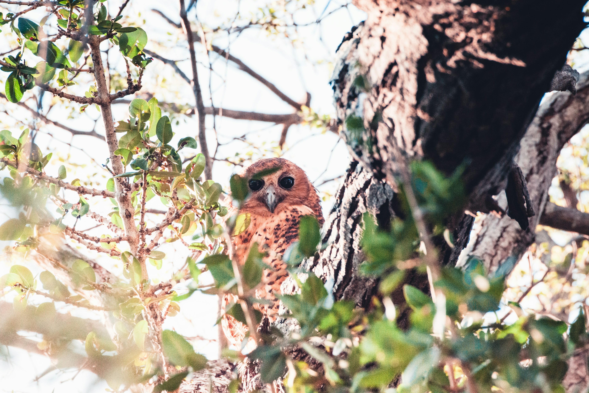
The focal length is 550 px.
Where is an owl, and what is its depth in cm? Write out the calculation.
Pixel: (270, 230)
Endpoints: (238, 347), (286, 160)
Size in pixels = sqrt((286 - 238)^2 + (347 - 160)^2) = 193 px
Physical size ≈ 42.9 cm
Distance from the camera = focal length * physical size / size in pixels = 550 * 42.9 / 193 = 122.3 cm
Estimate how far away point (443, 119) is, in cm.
58.5
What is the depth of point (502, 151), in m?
0.59
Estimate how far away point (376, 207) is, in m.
0.67
